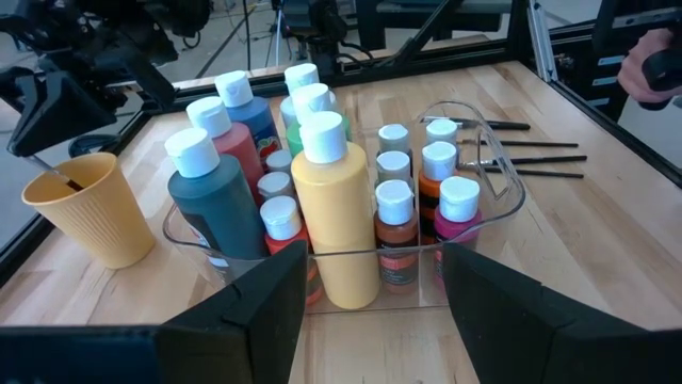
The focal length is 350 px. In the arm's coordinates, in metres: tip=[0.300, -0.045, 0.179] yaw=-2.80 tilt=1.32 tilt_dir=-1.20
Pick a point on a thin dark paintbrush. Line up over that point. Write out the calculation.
Thin dark paintbrush: at (59, 174)
Where the gripper would land: below the picture
Error right in the picture ≈ -0.302 m
Error up in the picture ≈ 0.208 m
Picture right, in the arm's axes = (cos(yaw), sin(yaw)) = (cos(-2.80), sin(-2.80)) = (-0.942, -0.335)
Picture up, in the arm's axes = (-sin(yaw), cos(yaw)) = (0.335, -0.942)
Move = error right · picture right + error up · picture up = -0.302 · (-0.942, -0.335) + 0.208 · (0.335, -0.942) = (0.354, -0.095) m
Target = tip + move = (0.300, -0.045) + (0.354, -0.095) = (0.654, -0.140) m
Distance to move = √(0.354² + (-0.095)²) = 0.367 m
Lined up to begin with (within 0.02 m)? 0.367 ≥ 0.02, so no
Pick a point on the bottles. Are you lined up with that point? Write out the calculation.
Bottles: at (324, 203)
Where the gripper would land: below the picture
Error right in the picture ≈ -0.029 m
Error up in the picture ≈ 0.093 m
Picture right, in the arm's axes = (cos(yaw), sin(yaw)) = (cos(-2.80), sin(-2.80)) = (-0.942, -0.335)
Picture up, in the arm's axes = (-sin(yaw), cos(yaw)) = (0.335, -0.942)
Move = error right · picture right + error up · picture up = -0.029 · (-0.942, -0.335) + 0.093 · (0.335, -0.942) = (0.058, -0.078) m
Target = tip + move = (0.300, -0.045) + (0.058, -0.078) = (0.358, -0.123) m
Distance to move = √(0.058² + (-0.078)²) = 0.097 m
Lined up (within 0.02 m)? 0.097 ≥ 0.02, so no
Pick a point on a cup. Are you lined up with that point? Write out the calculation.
Cup: at (92, 213)
Where the gripper would land: below the picture
Error right in the picture ≈ -0.253 m
Error up in the picture ≈ 0.167 m
Picture right, in the arm's axes = (cos(yaw), sin(yaw)) = (cos(-2.80), sin(-2.80)) = (-0.942, -0.335)
Picture up, in the arm's axes = (-sin(yaw), cos(yaw)) = (0.335, -0.942)
Move = error right · picture right + error up · picture up = -0.253 · (-0.942, -0.335) + 0.167 · (0.335, -0.942) = (0.294, -0.073) m
Target = tip + move = (0.300, -0.045) + (0.294, -0.073) = (0.594, -0.118) m
Distance to move = √(0.294² + (-0.073)²) = 0.303 m
Lined up (within 0.02 m)? 0.303 ≥ 0.02, so no
